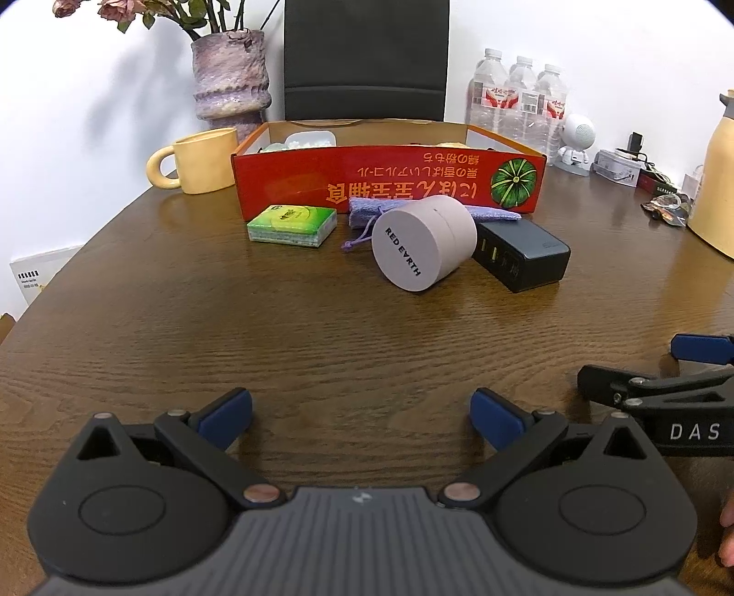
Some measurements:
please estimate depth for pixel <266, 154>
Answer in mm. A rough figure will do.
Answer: 277
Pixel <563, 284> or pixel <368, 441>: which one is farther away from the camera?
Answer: pixel <563, 284>
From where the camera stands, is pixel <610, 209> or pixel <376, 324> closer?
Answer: pixel <376, 324>
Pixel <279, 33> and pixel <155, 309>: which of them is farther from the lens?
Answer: pixel <279, 33>
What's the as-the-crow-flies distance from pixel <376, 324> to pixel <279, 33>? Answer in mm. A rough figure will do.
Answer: 580
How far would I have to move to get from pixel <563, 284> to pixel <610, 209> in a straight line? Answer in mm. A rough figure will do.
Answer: 313
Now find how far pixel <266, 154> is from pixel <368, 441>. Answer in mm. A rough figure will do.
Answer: 255
